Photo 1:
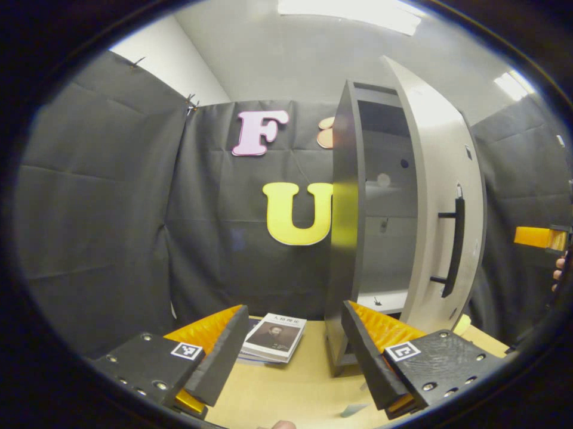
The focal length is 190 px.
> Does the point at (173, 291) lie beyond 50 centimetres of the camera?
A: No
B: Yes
B
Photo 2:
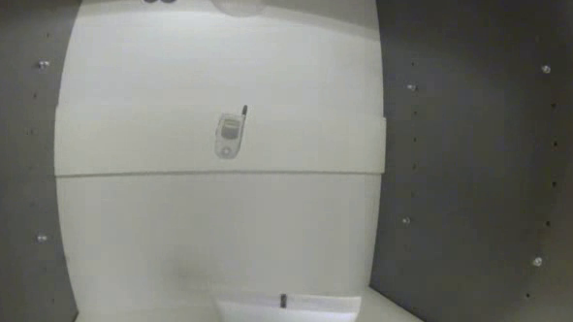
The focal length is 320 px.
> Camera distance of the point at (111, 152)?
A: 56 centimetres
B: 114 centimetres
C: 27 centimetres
C
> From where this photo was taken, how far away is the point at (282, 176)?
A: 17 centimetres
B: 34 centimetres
B
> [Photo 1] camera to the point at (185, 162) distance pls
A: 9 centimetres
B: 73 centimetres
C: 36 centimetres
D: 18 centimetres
B
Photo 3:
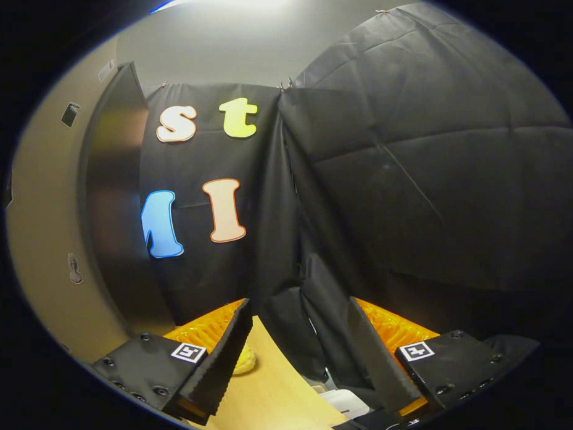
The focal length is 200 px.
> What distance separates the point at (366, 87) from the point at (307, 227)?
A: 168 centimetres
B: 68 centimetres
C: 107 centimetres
B
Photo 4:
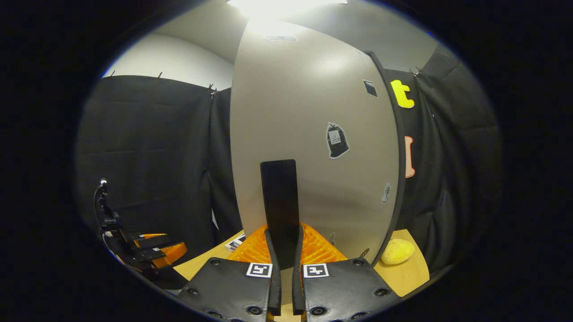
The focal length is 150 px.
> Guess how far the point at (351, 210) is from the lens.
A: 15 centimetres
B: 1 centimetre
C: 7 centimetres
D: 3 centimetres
A
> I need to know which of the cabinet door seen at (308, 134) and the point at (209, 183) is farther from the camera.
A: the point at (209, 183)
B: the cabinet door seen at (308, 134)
A
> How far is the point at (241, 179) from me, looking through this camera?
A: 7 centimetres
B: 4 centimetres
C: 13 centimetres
C
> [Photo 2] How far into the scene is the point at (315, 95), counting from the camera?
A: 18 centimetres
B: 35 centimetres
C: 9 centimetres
B
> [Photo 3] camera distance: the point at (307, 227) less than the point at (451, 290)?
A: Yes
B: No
B
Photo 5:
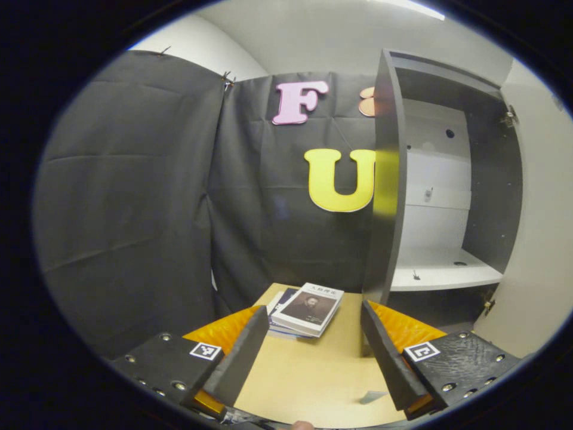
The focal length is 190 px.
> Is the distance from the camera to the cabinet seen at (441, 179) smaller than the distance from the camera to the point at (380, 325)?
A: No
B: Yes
A
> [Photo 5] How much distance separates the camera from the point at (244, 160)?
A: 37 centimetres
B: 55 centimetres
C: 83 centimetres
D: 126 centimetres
C
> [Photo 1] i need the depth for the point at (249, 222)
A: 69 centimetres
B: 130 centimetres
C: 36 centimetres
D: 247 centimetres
A
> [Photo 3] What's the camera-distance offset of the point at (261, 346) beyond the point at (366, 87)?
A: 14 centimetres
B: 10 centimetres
A
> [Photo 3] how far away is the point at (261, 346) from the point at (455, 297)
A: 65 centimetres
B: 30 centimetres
A
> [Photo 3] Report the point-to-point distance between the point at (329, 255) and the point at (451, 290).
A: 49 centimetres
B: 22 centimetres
A
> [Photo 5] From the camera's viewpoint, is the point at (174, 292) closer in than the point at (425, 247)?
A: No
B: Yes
A
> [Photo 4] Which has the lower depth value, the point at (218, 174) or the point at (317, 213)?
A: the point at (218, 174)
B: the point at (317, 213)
B
